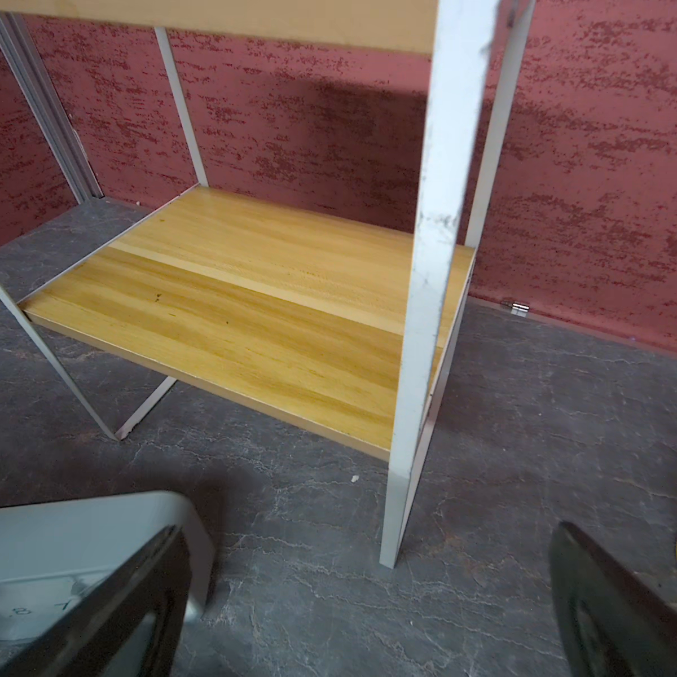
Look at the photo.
Prompt: Fingertips to the white frame post at <447, 205>: how far?
[A] 0.09 meters [B] 0.05 meters [C] 0.03 meters
Response: A

